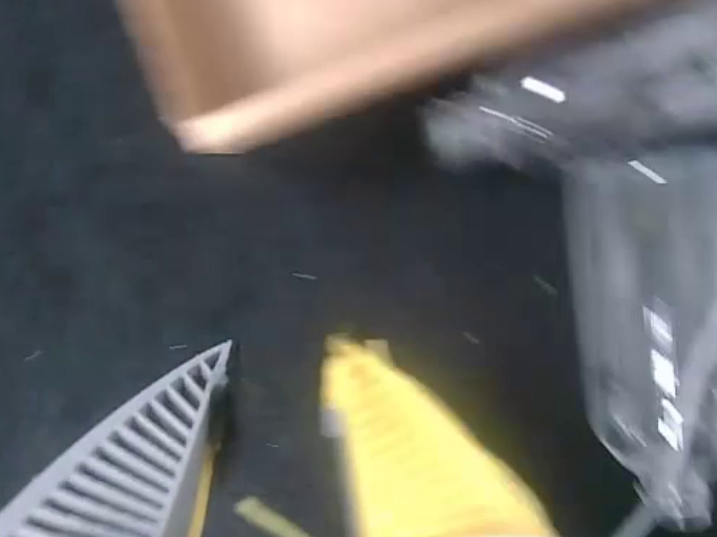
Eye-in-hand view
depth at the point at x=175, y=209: 220mm
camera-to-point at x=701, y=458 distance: 224mm
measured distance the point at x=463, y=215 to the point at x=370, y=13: 73mm
